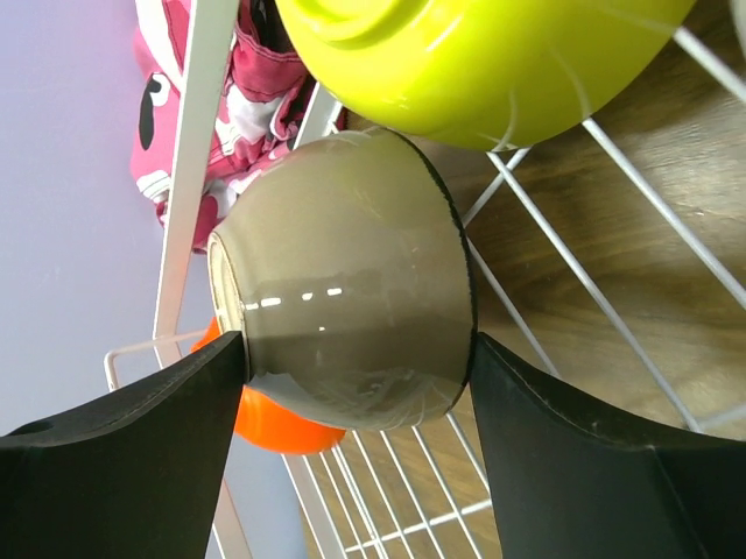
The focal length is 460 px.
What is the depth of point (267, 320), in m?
0.126
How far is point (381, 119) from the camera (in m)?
0.115
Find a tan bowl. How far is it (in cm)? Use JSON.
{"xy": [340, 274], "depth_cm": 12.2}
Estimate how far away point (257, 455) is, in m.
0.477
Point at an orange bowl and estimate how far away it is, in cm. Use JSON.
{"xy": [265, 424], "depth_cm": 22.9}
